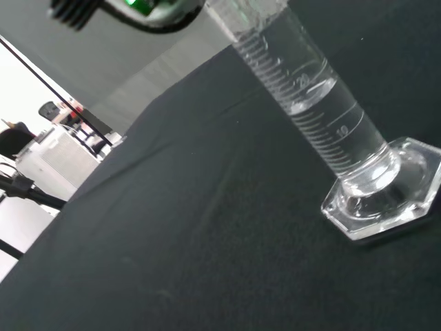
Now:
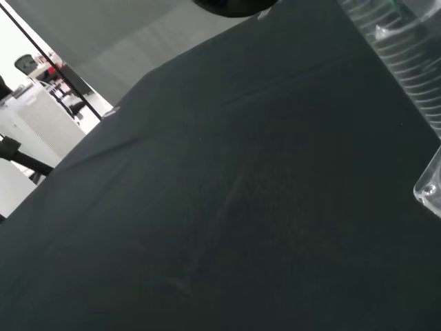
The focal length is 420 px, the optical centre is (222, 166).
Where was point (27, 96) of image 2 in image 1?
[49, 140]
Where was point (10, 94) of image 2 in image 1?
[33, 139]
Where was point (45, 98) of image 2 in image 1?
[67, 140]
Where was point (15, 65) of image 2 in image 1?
[39, 112]
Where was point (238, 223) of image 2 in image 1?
[222, 223]
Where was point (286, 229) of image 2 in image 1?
[264, 222]
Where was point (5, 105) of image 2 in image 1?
[29, 151]
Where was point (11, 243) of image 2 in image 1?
[26, 275]
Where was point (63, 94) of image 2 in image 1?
[87, 136]
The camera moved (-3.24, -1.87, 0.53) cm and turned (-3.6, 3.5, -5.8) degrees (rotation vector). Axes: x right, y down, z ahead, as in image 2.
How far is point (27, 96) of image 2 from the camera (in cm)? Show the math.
Match in image 1: (49, 140)
Lens distortion: small
Without the rotation = (49, 140) rotated by (3.6, -3.5, 5.8) degrees = (22, 93)
Disparity in x = 22 − 27 = -5 px, too small to triangulate
Depth ≈ 238.4 cm
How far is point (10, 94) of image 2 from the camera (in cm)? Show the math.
Match in image 1: (33, 139)
Lens distortion: small
Without the rotation = (33, 139) rotated by (3.6, -3.5, 5.8) degrees = (5, 90)
Disparity in x = 5 − 10 = -5 px, too small to triangulate
Depth ≈ 243.2 cm
